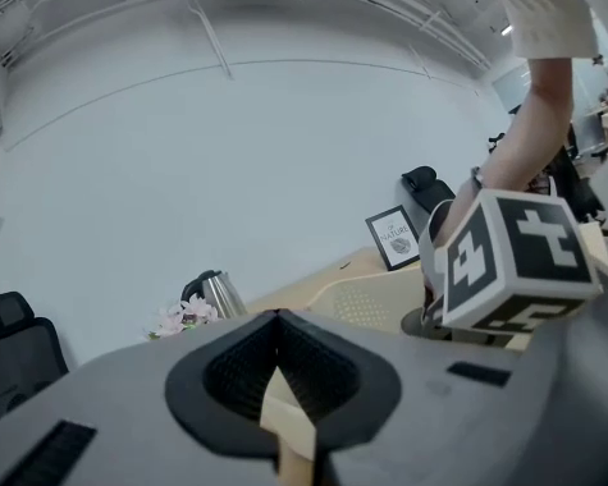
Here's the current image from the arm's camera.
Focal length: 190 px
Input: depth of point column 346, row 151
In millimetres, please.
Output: 1024 millimetres
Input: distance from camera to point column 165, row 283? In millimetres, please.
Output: 681 millimetres
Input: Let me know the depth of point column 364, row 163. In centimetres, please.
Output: 106.9 centimetres
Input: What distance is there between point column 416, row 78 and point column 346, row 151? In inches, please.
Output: 57.9 inches
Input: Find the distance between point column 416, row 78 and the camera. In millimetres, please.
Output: 1423 millimetres
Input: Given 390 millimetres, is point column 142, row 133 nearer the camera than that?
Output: no
